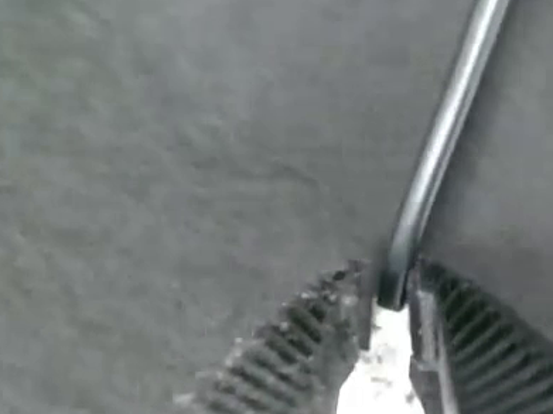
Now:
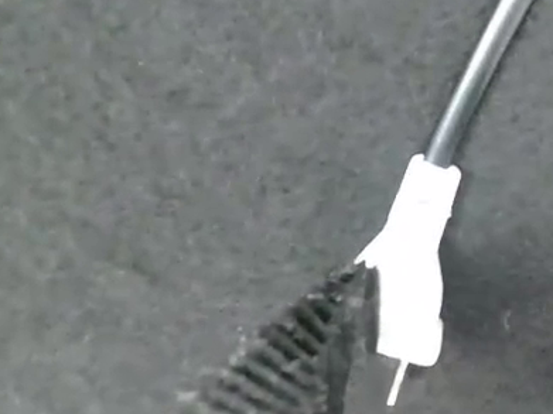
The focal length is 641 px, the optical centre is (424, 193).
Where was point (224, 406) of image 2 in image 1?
on the gripper
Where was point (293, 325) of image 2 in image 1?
on the gripper
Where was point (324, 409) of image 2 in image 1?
on the gripper
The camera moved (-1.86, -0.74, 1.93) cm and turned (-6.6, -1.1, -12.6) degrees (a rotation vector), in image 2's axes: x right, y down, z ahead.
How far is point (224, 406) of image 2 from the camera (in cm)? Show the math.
Same point in image 1: it moves with the camera, so can't triangulate
Depth ≈ 8.9 cm
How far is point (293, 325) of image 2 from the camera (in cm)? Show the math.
Same point in image 1: it moves with the camera, so can't triangulate
Depth ≈ 10.5 cm
